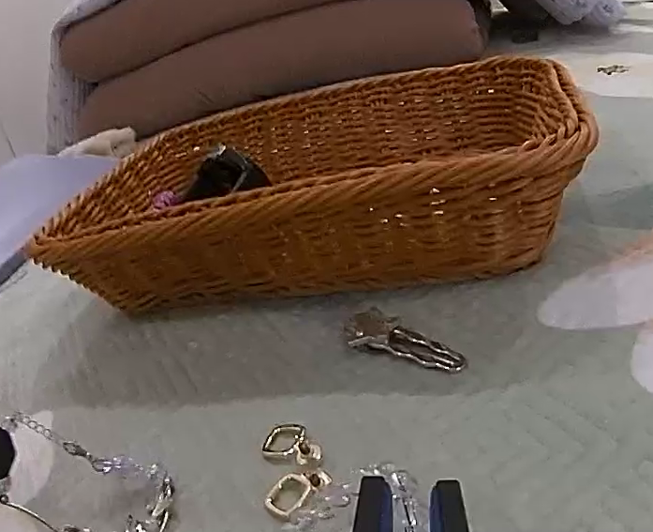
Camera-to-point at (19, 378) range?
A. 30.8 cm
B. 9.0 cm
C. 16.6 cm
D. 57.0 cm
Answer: A
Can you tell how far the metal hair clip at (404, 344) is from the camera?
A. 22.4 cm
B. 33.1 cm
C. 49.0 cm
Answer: A
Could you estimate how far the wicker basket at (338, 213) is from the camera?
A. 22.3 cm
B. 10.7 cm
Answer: A
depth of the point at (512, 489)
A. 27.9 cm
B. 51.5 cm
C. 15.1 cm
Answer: C
